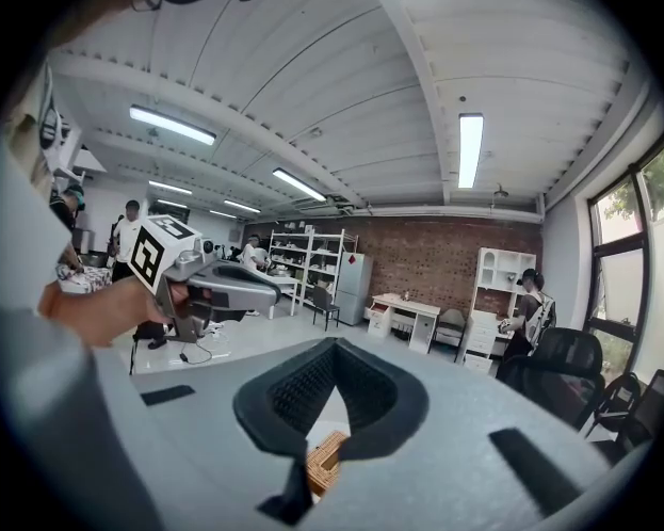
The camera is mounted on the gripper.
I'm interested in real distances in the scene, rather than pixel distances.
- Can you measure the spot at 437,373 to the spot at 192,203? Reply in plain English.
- The distance of the spot at 437,373 from the spot at 192,203 is about 8.21 m.
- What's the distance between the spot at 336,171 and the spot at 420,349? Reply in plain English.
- Taking depth into account, the spot at 336,171 and the spot at 420,349 are 3.50 m apart.
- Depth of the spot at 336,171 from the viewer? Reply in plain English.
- From where the picture was taken, the spot at 336,171 is about 2.64 m away.
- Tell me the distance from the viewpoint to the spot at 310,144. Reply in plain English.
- The distance between the camera and the spot at 310,144 comes out to 1.96 m.
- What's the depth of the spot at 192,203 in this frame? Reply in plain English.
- From the viewpoint of this photo, the spot at 192,203 is 4.65 m away.
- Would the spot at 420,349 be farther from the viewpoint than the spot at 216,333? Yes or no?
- yes
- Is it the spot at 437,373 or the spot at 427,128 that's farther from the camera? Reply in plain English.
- Between the spot at 427,128 and the spot at 437,373, the one that lies farther from the camera is the spot at 437,373.
